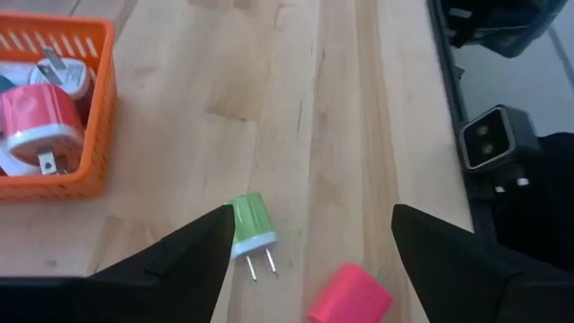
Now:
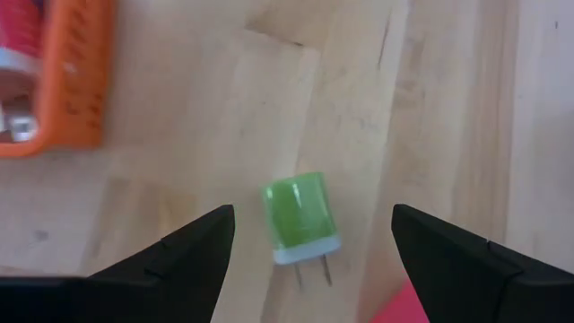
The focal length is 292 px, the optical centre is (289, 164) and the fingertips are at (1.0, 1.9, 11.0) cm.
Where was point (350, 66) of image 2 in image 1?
[278, 131]
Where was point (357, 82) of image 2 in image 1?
[284, 141]
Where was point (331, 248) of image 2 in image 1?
[270, 241]
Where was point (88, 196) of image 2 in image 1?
[89, 232]
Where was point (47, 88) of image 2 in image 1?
[87, 144]
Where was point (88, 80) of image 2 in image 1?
[101, 145]
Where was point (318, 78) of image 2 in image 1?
[258, 139]
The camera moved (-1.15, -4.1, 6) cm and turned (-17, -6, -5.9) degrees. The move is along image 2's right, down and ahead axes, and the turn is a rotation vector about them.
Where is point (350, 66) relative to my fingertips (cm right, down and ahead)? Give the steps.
In image 1: (278, 131)
Lens distortion: small
With the camera's turn undone = (278, 131) rotated by (17, 6, 5.9) degrees = (318, 38)
Shift in x = 318 − 350 = -32 px
Pixels from centre = 318 − 289 = 29 px
Depth = (focal length × move right − pixels from centre × move ahead) / shift = (292 × (-1.15) − 29 × 6) / (-32) = (-335.8 − 174) / (-32) = -509.8 / (-32) = 15.9 cm
Right of the camera = (x − centre x) × depth / focal length = (350 − 289) × 15.9 / 292 = 3.3 cm
Down from the camera = (y − centre y) × depth / focal length = (66 − 164) × 15.9 / 292 = -5.3 cm
From the fingertips = (right, down, depth) − fingertips = (3.3, -5.3, 15.9) − (1.0, 1.9, 11.0) = (2.3, -7.2, 4.9) cm
Would closing now pinch that exact spot? no
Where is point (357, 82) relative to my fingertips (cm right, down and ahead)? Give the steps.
In image 1: (284, 141)
Lens distortion: small
With the camera's turn undone = (284, 141) rotated by (17, 6, 5.9) degrees = (323, 50)
Shift in x = 323 − 357 = -34 px
Pixels from centre = 323 − 289 = 34 px
Depth = (focal length × move right − pixels from centre × move ahead) / shift = (292 × (-1.15) − 34 × 6) / (-34) = (-335.8 − 204) / (-34) = -539.8 / (-34) = 15.9 cm
Right of the camera = (x − centre x) × depth / focal length = (357 − 289) × 15.9 / 292 = 3.7 cm
Down from the camera = (y − centre y) × depth / focal length = (82 − 164) × 15.9 / 292 = -4.5 cm
From the fingertips = (right, down, depth) − fingertips = (3.7, -4.5, 15.9) − (1.0, 1.9, 11.0) = (2.7, -6.4, 4.9) cm
Would closing now pinch that exact spot? no
